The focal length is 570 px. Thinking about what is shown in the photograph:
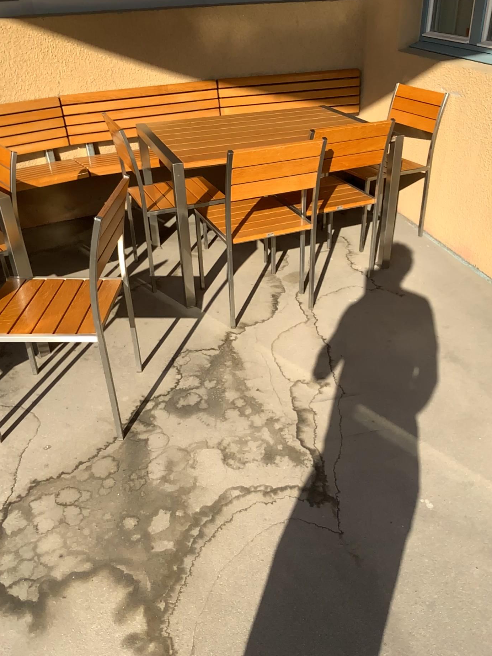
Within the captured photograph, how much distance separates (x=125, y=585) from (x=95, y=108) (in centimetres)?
313

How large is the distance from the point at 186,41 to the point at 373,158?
6.18 ft

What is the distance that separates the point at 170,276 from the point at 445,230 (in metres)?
1.68

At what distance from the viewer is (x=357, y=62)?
13.8 ft

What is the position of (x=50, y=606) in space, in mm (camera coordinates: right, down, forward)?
(-533, 761, 1557)

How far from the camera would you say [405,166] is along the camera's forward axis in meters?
3.72

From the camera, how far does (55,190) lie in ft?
12.7

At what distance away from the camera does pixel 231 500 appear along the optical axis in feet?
6.07

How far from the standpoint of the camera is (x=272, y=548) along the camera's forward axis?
1.69 meters

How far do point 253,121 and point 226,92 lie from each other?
93 centimetres

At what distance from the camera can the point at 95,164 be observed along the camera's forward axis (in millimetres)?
3640

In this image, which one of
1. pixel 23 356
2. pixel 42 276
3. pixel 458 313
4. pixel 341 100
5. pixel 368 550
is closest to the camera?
pixel 368 550

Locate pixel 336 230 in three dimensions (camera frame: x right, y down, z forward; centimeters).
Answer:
(60, -65, 381)

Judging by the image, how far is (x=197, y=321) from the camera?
282cm

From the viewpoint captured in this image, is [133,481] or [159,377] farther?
[159,377]

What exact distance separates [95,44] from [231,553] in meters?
3.32

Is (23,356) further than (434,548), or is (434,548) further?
(23,356)

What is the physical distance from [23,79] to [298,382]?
2.65m

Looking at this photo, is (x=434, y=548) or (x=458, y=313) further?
(x=458, y=313)

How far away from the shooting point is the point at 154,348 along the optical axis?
2629mm

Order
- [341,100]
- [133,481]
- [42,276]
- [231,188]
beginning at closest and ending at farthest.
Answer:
[133,481], [231,188], [42,276], [341,100]

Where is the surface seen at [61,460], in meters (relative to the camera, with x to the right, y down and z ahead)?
(-0.66, 0.47, 2.03)

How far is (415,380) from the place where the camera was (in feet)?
7.76
